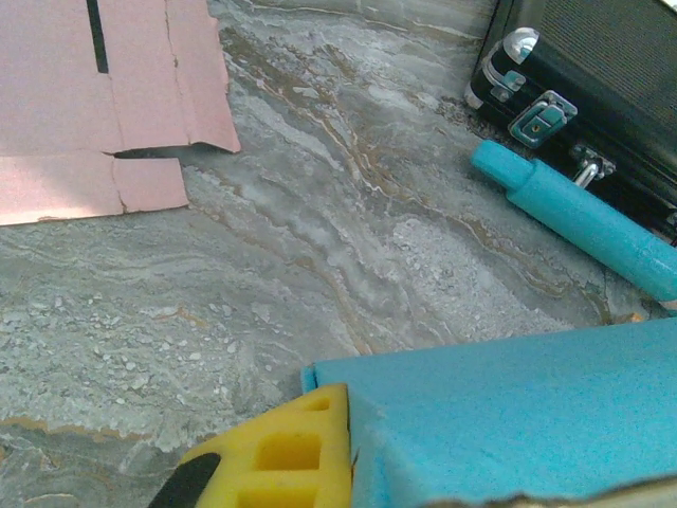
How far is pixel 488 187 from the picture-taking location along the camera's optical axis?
0.284m

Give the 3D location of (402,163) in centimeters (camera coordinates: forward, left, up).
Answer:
(26.4, -3.7, 5.8)

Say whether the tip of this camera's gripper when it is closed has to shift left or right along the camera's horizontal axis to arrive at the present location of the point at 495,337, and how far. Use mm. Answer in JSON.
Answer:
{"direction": "right", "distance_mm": 86}

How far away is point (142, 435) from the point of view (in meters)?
0.157

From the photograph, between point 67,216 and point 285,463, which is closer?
point 285,463

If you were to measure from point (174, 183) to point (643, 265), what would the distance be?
0.291 metres

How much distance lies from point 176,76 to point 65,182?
0.073 metres

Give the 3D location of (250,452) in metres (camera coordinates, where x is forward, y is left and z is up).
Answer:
(0.067, 0.015, -0.032)

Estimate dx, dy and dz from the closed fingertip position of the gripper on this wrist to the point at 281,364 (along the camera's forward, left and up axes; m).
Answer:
(0.094, 0.029, -0.015)

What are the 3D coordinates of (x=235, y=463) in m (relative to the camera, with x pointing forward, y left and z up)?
(0.062, 0.016, -0.031)

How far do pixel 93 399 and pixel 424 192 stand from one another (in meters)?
0.203

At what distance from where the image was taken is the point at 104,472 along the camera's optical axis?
0.149 metres

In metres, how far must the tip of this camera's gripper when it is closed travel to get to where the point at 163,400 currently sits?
0.105

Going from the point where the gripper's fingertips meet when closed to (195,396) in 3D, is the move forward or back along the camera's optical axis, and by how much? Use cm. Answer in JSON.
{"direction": "forward", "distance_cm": 7.6}

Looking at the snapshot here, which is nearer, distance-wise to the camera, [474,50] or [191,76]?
[191,76]

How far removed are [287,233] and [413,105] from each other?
0.143 meters

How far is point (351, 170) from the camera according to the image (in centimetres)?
24.6

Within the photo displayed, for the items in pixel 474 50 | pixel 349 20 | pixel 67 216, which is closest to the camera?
pixel 67 216

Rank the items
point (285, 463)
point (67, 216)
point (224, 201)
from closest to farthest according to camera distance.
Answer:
point (285, 463), point (67, 216), point (224, 201)

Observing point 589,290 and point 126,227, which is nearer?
point 126,227

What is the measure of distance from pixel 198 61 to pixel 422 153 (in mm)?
145

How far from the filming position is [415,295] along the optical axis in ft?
0.748

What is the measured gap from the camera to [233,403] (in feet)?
0.569

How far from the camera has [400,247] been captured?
23.7 cm

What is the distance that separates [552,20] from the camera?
274mm

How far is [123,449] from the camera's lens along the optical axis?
0.153 metres

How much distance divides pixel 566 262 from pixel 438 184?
0.350 feet
